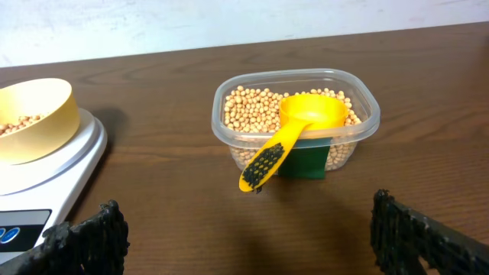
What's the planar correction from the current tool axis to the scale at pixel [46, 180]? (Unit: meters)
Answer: Left: 0.206 meters, down: 0.079 meters.
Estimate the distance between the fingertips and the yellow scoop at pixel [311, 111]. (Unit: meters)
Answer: Roughly 0.189 meters.
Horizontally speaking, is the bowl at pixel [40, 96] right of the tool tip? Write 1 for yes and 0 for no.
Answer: 0
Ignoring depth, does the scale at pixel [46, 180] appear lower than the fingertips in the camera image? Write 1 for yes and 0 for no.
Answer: 0.
